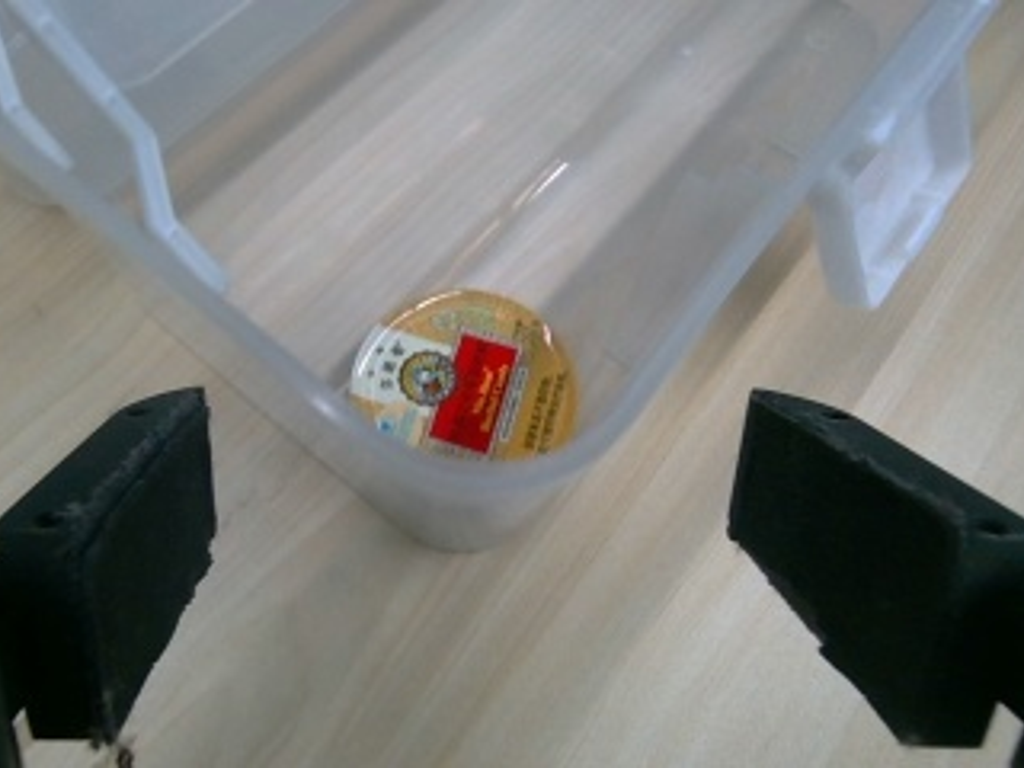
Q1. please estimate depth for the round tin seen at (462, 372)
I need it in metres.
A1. roughly 0.214 metres

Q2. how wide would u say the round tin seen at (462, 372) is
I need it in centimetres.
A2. roughly 6.7 centimetres

